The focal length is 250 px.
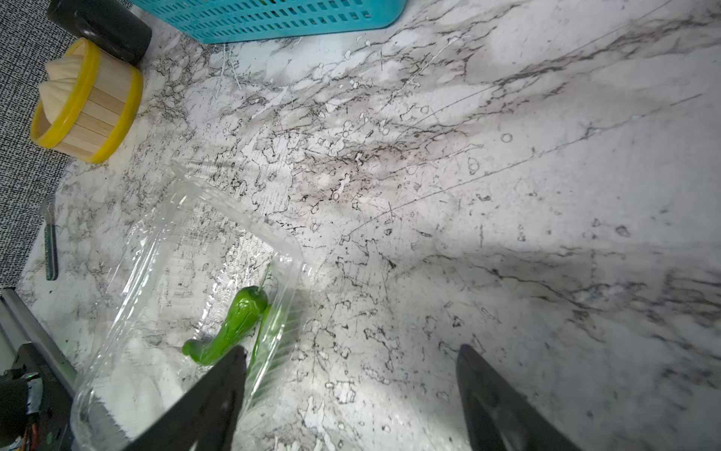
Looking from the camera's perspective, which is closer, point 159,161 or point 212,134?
point 212,134

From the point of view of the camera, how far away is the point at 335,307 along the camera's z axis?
0.168 meters

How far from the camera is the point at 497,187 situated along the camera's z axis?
5.60 inches

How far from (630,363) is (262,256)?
0.707 ft

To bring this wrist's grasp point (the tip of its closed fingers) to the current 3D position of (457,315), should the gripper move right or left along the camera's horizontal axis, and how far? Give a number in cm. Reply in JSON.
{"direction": "right", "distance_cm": 5.7}

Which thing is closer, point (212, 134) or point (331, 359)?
point (331, 359)

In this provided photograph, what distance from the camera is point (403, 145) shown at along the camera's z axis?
0.574ft

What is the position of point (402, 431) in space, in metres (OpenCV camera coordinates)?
(0.028, 0.105, 0.133)

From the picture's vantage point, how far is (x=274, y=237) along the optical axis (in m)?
0.206

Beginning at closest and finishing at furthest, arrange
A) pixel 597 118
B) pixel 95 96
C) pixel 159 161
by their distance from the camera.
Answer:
pixel 597 118 → pixel 159 161 → pixel 95 96

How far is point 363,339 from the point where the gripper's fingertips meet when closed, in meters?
0.062

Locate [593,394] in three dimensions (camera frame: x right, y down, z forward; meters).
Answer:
(0.102, 0.069, 0.106)

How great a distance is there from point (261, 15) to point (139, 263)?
277 millimetres

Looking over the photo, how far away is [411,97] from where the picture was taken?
0.595 ft

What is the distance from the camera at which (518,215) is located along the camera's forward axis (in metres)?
0.134

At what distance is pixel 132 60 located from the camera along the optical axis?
0.424 meters

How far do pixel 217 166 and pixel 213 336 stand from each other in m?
0.155

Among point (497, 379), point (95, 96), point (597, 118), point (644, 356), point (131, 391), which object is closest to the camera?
point (497, 379)

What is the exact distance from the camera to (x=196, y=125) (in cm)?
30.3

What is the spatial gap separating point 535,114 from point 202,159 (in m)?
0.303

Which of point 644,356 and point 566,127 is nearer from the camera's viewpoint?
point 644,356

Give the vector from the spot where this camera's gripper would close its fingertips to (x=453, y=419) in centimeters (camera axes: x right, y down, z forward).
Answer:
(5.0, 4.2, 3.0)

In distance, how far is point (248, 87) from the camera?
0.901ft

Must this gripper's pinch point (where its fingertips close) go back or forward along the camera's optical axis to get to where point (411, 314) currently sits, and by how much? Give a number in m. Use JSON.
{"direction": "forward", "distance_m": 0.050}

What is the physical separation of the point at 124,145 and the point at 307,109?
34.7 cm

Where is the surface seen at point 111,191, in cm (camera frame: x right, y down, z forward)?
(-34.7, -3.7, 36.6)

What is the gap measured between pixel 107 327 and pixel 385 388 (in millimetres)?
323
